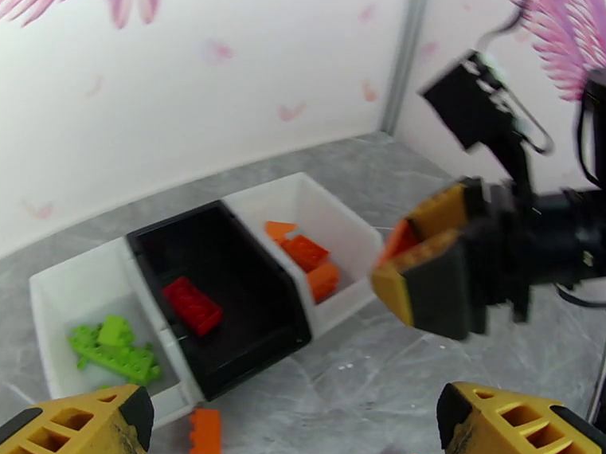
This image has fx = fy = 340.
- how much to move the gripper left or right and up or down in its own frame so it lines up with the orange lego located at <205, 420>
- 0.078 m to the left and 0.159 m down.
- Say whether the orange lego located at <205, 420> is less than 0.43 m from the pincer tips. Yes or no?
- Yes.
